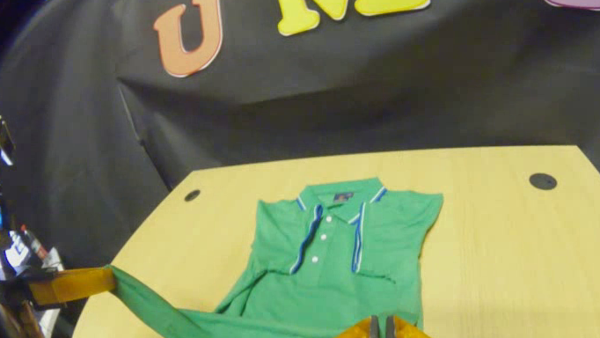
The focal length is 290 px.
### the depth at the point at (x=482, y=99), in cm? Leave out the unit.
49.1

### the depth at the point at (x=472, y=259), in cm? Leave out the unit.
28.7

### the depth at the point at (x=280, y=199), in cm? Leave out the unit.
56.7

### the depth at the point at (x=483, y=290), in cm? Leave out the unit.
24.0

### the depth at the point at (x=474, y=132), in cm? Leave out the unit.
53.5

### the depth at the point at (x=265, y=272), in cm? Leave out the unit.
38.7

